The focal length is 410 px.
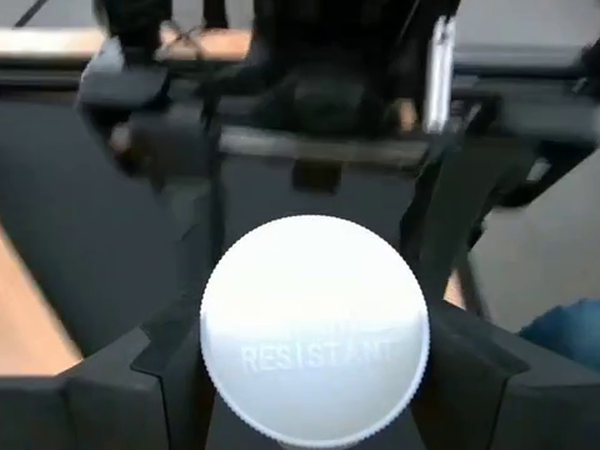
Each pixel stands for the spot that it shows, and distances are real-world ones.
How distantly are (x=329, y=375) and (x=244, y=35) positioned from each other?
680mm

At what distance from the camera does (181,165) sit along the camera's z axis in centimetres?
14.0

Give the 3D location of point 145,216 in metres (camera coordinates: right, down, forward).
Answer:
(-0.163, -0.009, 0.414)

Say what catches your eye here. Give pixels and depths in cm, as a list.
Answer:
- white cap (314, 328): 7.5 cm

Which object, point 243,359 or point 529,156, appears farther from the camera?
point 529,156

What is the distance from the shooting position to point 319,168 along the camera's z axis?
17.4 centimetres

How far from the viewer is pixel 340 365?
73 mm

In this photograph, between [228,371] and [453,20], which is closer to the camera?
[228,371]

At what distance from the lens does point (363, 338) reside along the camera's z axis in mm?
75

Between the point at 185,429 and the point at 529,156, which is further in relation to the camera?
the point at 529,156

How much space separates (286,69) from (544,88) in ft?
1.831

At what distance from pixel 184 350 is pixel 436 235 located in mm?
98

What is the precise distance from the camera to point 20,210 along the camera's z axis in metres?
0.410

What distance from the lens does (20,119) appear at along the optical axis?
1.673 feet

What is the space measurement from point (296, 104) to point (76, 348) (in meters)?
0.293

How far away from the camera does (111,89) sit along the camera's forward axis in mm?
138

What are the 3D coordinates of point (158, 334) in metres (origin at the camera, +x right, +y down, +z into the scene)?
(-0.026, 0.020, 0.071)

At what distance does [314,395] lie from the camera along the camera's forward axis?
7.2cm
